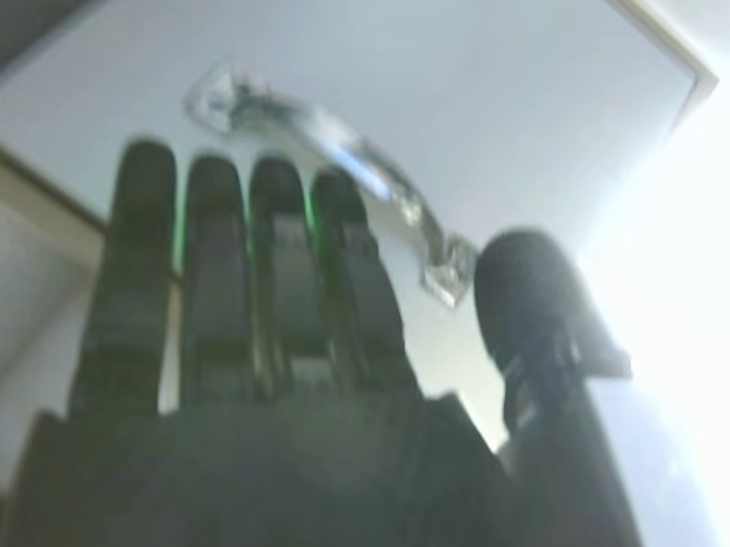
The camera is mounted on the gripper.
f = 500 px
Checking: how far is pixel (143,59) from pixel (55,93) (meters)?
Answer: 0.039 meters
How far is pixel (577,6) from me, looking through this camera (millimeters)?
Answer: 279 millimeters
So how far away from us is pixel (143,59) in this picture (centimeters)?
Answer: 23.2 centimeters
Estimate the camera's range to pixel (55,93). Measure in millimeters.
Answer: 221 millimeters
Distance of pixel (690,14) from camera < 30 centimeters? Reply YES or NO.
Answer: NO
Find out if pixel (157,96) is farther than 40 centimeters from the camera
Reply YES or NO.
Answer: NO
